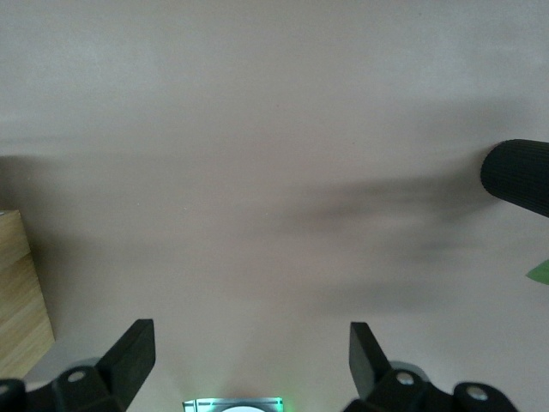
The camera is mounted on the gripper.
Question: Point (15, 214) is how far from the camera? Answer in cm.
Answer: 53.6

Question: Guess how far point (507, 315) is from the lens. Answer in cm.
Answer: 62.2

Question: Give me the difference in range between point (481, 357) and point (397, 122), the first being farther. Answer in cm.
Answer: 13.0

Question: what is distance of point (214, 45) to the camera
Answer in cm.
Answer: 48.1

